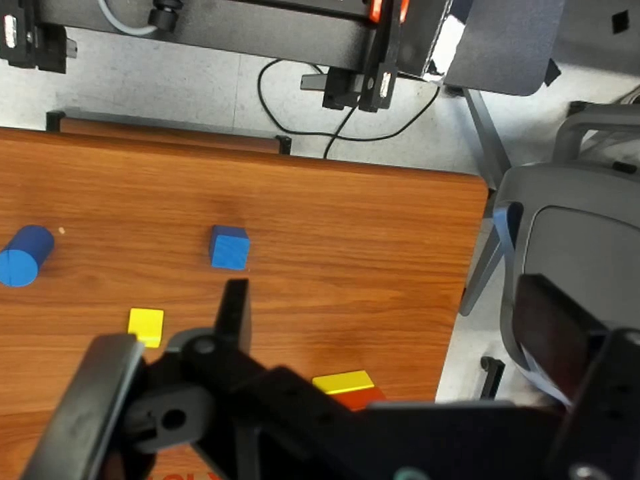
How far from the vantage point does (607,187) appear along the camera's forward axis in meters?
0.71

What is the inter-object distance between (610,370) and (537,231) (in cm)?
77.0

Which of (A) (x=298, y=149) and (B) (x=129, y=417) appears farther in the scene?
(A) (x=298, y=149)

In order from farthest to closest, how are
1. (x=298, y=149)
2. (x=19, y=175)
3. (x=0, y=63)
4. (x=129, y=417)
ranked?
(x=298, y=149) > (x=0, y=63) > (x=19, y=175) > (x=129, y=417)

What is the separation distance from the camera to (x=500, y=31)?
0.47 meters

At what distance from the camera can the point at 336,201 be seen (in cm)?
47.0

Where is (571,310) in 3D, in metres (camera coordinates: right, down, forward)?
(0.068, 0.019, 0.135)

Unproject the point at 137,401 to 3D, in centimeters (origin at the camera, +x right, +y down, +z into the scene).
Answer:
(-3.8, 3.4, 10.1)

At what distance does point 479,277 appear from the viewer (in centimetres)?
147.7

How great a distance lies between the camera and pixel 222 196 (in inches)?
17.21

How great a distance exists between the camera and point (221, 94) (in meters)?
1.16

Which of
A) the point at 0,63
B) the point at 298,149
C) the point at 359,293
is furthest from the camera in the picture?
the point at 298,149

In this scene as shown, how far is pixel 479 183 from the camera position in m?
0.51

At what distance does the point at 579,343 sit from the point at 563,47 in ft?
4.70

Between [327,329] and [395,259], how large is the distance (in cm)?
10.3

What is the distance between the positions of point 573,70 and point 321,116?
708 mm

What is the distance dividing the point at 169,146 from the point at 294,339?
9.03 inches

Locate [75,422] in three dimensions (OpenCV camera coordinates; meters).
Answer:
(-0.044, 0.033, 0.086)

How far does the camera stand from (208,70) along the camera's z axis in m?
1.13

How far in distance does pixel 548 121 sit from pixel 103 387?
1.50 meters

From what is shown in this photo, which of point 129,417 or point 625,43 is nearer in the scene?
point 129,417

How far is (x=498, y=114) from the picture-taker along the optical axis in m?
1.33

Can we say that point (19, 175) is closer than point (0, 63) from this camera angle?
Yes
